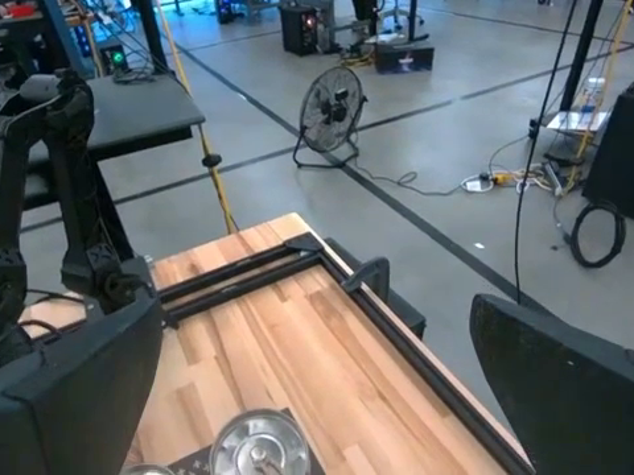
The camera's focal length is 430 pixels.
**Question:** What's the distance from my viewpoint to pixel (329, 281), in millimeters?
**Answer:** That's 788 mm.

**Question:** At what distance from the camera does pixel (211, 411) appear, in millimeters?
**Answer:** 590 mm, roughly.

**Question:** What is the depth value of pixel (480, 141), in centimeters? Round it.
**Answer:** 312 cm.

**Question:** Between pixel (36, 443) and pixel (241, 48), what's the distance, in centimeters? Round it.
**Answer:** About 616 cm.

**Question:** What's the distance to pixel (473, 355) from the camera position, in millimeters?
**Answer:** 1698 mm.

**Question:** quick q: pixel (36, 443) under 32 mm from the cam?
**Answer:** No

